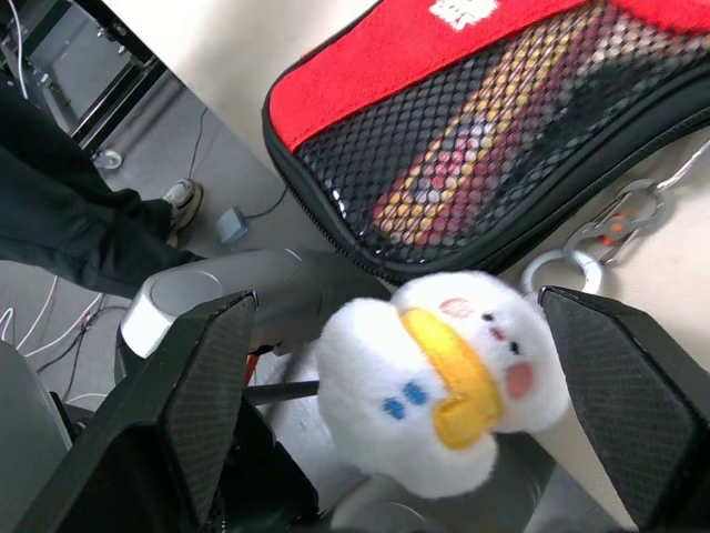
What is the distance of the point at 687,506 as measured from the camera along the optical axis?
62 mm

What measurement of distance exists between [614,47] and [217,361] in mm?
167

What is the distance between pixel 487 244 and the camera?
15.7 centimetres

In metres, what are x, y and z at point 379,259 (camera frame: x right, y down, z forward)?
(0.012, -0.003, 0.174)

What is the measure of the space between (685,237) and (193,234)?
1.08 meters

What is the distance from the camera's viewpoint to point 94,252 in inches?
32.25

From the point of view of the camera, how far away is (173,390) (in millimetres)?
63

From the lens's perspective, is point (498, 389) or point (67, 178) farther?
point (67, 178)

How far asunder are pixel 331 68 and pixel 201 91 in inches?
3.65

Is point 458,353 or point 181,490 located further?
point 458,353

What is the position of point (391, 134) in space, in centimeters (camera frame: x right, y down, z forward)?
(1.7, -5.5, 18.2)

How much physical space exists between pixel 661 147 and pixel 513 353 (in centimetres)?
9.2

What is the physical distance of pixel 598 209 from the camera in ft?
0.51

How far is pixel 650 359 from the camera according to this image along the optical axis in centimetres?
6.6

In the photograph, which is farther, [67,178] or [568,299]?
[67,178]

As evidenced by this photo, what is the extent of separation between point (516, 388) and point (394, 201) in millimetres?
86

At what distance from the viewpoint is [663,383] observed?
0.205 feet

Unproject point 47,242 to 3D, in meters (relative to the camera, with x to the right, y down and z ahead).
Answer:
(-0.542, -0.042, 0.774)

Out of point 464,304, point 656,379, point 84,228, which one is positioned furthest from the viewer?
point 84,228

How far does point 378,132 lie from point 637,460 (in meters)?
0.15

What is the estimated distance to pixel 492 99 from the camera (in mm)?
168

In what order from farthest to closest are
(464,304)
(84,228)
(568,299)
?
(84,228)
(464,304)
(568,299)

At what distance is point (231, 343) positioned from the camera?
0.287 feet
